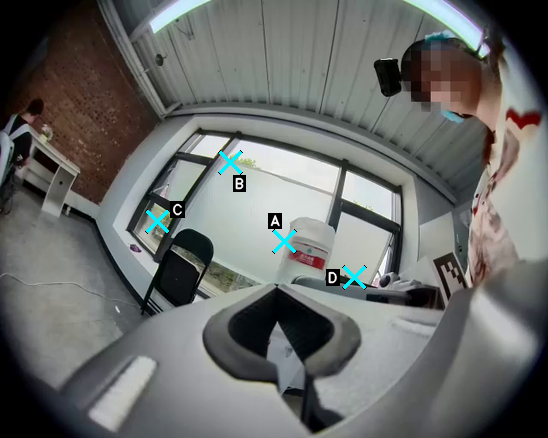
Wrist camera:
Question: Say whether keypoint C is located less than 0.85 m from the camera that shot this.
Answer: no

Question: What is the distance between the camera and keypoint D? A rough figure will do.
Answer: 1.2 m

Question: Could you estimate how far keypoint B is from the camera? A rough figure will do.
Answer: 1.6 m

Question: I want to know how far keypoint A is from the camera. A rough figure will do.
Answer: 1.3 m

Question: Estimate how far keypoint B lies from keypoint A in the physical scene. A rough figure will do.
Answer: 1.3 m

